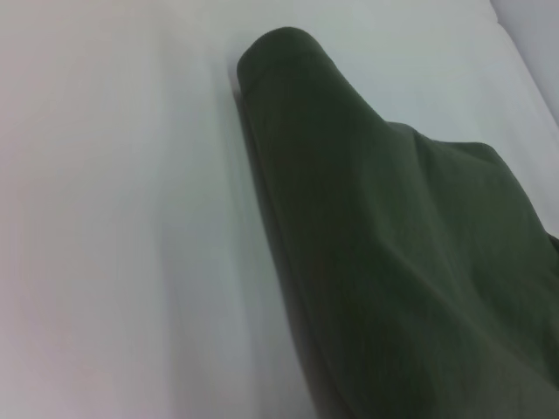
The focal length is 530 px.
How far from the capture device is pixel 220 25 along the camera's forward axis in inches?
10.83

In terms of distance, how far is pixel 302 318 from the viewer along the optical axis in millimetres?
223

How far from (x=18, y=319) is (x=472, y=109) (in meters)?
0.468

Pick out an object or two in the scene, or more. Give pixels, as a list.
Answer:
- shirt (393, 245)

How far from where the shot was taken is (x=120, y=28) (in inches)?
8.75

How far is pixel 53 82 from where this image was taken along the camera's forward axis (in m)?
0.187

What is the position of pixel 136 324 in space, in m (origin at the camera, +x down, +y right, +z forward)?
(0.035, -0.043, 0.169)

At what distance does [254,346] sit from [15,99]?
11.9 centimetres

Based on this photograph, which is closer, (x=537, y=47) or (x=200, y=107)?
(x=200, y=107)

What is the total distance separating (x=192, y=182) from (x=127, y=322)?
0.066 m

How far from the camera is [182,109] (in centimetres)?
22.8

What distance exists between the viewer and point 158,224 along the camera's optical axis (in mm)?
192

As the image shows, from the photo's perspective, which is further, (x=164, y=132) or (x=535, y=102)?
(x=535, y=102)

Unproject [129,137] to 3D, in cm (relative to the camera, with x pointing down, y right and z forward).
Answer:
(-2.8, -5.4, 20.0)

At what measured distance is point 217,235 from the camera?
0.688 feet

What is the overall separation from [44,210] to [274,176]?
91 millimetres

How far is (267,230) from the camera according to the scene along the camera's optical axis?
0.760ft

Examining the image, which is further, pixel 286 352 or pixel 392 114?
pixel 392 114
